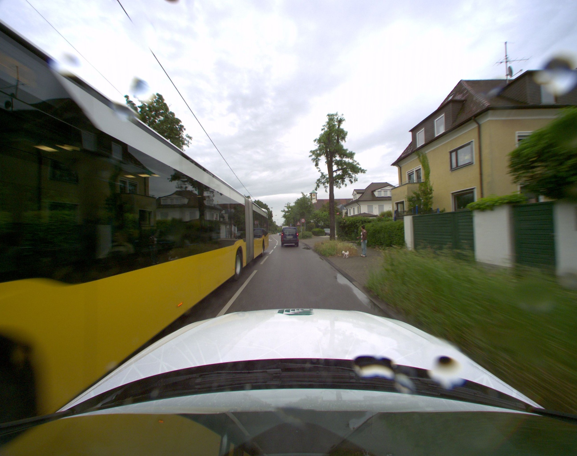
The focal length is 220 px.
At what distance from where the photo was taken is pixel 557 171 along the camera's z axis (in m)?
4.00

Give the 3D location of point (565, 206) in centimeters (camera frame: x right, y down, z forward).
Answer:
(560, -41, 443)

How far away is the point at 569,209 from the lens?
4377 mm

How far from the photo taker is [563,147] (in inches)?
146

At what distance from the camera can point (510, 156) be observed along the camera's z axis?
484cm

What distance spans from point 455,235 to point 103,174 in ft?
32.8

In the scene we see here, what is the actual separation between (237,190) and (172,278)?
4.35 meters

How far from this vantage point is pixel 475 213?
6584 mm

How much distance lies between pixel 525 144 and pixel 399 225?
287 inches

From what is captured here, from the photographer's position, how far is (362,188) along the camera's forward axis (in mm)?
42628

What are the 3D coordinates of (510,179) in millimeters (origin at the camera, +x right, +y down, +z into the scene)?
(4936, -1051, 4886)

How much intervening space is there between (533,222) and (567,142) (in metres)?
2.21

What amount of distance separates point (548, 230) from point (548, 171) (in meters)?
1.70

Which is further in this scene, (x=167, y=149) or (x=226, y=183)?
(x=226, y=183)

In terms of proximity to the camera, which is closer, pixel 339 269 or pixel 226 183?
pixel 226 183

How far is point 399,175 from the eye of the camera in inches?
897

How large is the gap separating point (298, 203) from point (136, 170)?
33075 millimetres

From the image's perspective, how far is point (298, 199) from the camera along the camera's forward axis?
36714 mm

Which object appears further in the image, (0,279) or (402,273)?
(402,273)

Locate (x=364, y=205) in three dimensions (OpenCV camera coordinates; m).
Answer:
(12.98, -3.70, 38.67)

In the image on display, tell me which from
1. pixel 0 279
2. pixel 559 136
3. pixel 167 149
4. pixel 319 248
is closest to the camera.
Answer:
pixel 0 279

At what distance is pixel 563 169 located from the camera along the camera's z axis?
3859mm

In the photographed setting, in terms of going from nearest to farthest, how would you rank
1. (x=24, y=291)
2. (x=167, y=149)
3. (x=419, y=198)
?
(x=24, y=291) → (x=167, y=149) → (x=419, y=198)
